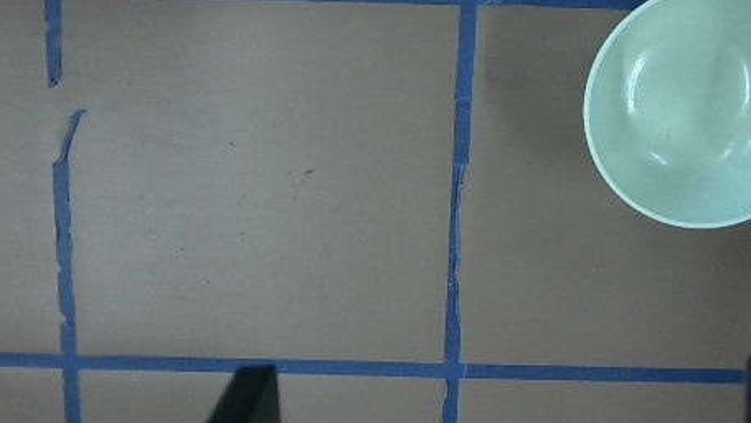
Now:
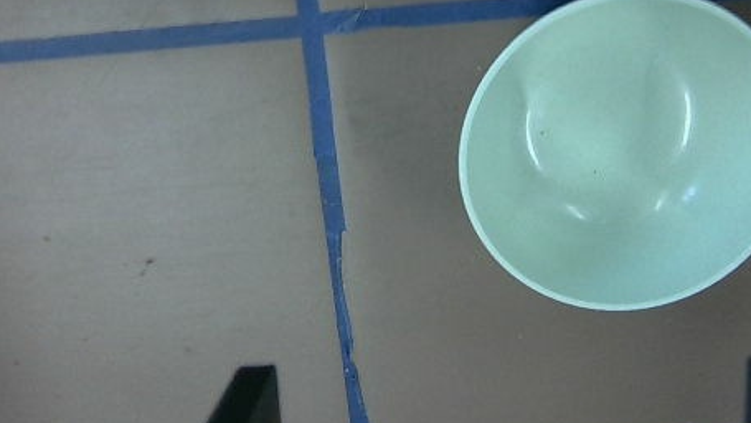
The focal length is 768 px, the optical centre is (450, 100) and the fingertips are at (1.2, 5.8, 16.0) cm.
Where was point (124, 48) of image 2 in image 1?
out of view
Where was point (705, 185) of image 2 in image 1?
out of view
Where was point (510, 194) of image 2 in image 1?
[608, 141]
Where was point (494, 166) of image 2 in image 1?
[600, 116]
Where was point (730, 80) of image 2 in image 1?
out of view
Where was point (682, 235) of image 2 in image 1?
[735, 182]
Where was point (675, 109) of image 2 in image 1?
[736, 91]
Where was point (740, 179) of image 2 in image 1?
out of view
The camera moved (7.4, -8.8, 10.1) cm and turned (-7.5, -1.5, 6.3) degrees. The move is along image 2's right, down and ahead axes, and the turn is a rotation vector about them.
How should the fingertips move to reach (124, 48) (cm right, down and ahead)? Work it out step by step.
Same point in image 1: out of view, so can't triangulate
Depth: about 34.4 cm
Right of the camera = (x - centre x) * depth / focal length = (124 - 450) * 34.4 / 768 = -14.6 cm
Down from the camera = (y - centre y) * depth / focal length = (48 - 100) * 34.4 / 768 = -2.3 cm
Offset = (right, down, depth) - fingertips = (-14.6, -2.3, 34.4) - (1.2, 5.8, 16.0) = (-15.8, -8.1, 18.4) cm
Is that point where the fingertips would close? no
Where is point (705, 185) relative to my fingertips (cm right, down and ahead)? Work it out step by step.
Same point in image 1: out of view, so can't triangulate
Depth: about 34.6 cm
Right of the camera = (x - centre x) * depth / focal length = (705 - 450) * 34.6 / 768 = 11.5 cm
Down from the camera = (y - centre y) * depth / focal length = (185 - 100) * 34.6 / 768 = 3.8 cm
Offset = (right, down, depth) - fingertips = (11.5, 3.8, 34.6) - (1.2, 5.8, 16.0) = (10.3, -2.0, 18.6) cm
Is that point where the fingertips would close? no
